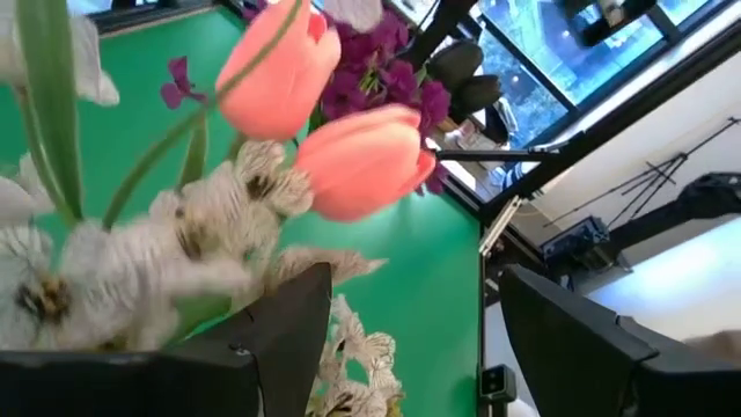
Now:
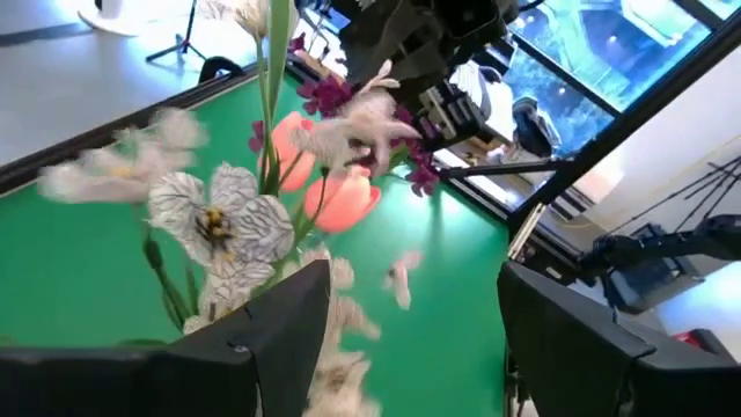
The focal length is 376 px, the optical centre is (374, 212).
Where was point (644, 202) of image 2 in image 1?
[586, 194]
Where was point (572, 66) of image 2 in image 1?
[528, 55]
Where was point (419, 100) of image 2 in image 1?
moved
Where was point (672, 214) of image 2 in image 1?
[609, 208]
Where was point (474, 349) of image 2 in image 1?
[445, 363]
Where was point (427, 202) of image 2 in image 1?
hidden
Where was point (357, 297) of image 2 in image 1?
hidden
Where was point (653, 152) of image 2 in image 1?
hidden
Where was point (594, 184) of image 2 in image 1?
hidden
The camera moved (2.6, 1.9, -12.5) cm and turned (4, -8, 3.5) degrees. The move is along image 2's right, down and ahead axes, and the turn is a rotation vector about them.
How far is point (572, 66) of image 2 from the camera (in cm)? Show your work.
In image 1: (528, 55)
Lens distortion: small
With the camera's turn undone = (528, 55) rotated by (-4, 8, -3.5) degrees = (578, 65)
Parallax in x = 578 - 572 = 6 px, too small to triangulate
Depth ≈ 326.5 cm
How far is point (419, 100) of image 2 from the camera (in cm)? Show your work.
In image 1: it moved, so can't triangulate
Depth ≈ 28.9 cm
